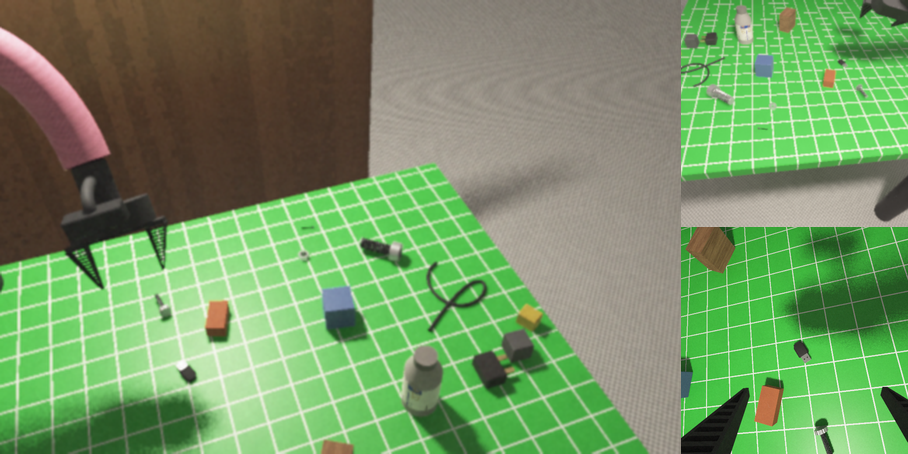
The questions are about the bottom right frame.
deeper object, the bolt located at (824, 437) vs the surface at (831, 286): the surface at (831, 286)
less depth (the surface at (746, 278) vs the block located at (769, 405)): the block located at (769, 405)
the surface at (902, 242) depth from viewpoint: 26.2 cm
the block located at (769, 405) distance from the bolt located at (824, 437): 8.7 cm
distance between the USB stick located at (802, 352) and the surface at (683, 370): 22.8 cm
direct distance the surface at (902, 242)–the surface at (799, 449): 36.2 cm
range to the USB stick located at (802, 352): 25.5 cm
